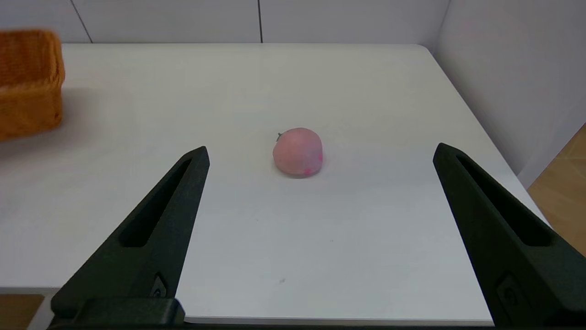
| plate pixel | can't see any plate |
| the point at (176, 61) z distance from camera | 61.4 centimeters |
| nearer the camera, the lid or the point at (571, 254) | can't see any lid |
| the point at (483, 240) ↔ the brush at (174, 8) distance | not in the image |
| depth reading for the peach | 34.0 centimeters |
